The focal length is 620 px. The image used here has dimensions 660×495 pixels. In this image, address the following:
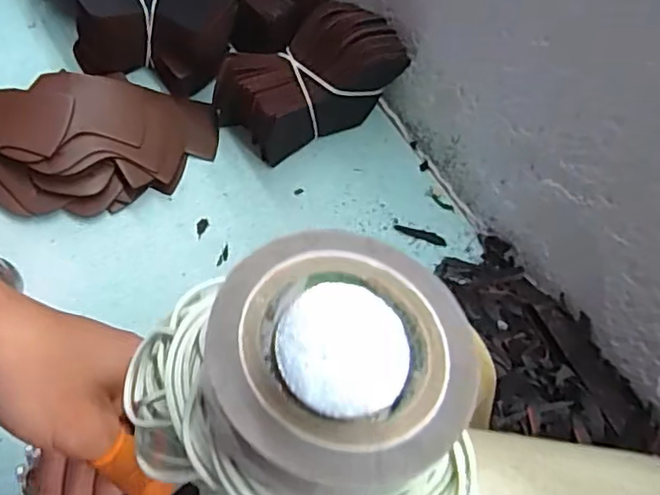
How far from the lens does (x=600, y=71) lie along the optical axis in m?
0.399

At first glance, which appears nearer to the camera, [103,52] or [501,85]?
[501,85]

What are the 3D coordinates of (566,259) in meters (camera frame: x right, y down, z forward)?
(0.182, 0.009, 0.513)

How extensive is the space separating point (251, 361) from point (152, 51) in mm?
521

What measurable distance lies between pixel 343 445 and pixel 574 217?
41.5cm

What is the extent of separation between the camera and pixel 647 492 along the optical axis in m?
0.226

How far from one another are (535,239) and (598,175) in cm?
9.8

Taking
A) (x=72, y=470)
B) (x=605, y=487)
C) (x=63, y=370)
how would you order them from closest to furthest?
(x=605, y=487), (x=63, y=370), (x=72, y=470)

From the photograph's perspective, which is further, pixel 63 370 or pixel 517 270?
pixel 517 270

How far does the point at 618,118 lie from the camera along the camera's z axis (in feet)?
1.316

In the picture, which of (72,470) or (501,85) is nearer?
(72,470)

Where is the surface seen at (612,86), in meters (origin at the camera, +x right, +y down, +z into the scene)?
(0.168, -0.097, 0.397)

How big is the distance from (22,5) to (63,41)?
7.4cm

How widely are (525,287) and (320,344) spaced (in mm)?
468

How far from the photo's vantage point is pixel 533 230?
528 mm

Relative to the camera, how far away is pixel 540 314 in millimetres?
525

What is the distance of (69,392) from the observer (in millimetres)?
249

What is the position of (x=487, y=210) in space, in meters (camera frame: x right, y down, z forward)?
(0.135, -0.032, 0.563)

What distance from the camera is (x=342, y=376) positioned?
10.5 cm

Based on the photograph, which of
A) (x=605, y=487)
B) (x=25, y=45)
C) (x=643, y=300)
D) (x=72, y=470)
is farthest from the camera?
(x=25, y=45)

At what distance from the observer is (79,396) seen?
25.2 centimetres

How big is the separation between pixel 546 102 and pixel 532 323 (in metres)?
0.181

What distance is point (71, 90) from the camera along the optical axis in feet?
1.745
